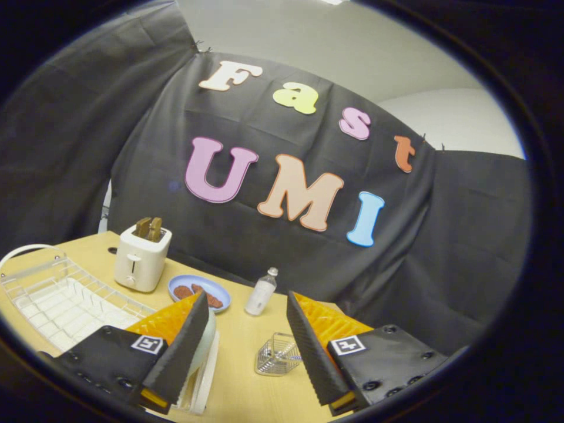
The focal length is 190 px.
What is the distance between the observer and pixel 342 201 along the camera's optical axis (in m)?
0.972

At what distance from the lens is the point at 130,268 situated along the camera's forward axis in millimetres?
370

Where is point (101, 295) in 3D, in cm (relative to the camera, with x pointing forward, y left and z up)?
(27.4, 44.8, -24.6)

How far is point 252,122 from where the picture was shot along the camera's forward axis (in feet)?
2.945

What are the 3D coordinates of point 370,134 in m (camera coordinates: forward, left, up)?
(1.034, -0.573, 0.554)

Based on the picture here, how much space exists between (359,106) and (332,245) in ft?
3.473

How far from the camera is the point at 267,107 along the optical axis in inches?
36.22

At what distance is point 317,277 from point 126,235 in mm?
860

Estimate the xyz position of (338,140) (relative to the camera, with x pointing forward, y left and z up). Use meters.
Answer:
(0.988, -0.330, 0.458)

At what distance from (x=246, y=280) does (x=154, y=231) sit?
56.3 cm

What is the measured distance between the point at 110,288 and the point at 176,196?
0.608m

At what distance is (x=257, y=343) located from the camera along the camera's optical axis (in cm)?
39.3

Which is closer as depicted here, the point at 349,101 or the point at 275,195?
the point at 275,195

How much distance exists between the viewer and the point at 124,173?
0.763 metres

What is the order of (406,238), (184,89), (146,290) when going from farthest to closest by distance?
1. (406,238)
2. (184,89)
3. (146,290)

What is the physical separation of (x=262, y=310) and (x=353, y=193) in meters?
0.786

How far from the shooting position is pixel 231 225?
869 millimetres

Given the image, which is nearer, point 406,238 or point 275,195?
point 275,195

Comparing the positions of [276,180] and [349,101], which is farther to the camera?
[349,101]

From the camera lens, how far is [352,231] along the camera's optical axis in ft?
3.180

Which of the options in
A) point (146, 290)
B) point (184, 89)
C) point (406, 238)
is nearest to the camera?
point (146, 290)

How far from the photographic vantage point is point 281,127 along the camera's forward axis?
3.050ft

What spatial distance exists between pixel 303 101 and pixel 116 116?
1.054m
